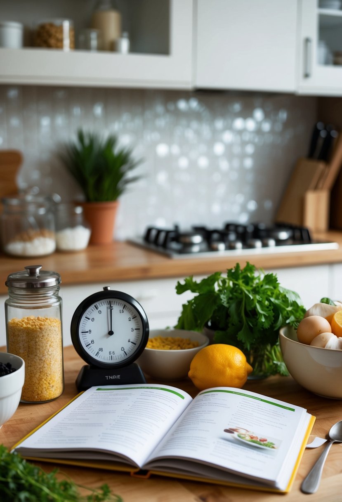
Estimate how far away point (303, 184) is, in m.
2.977
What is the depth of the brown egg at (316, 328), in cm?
100.4
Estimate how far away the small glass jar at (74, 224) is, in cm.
237.1
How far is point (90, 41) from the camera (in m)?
2.252
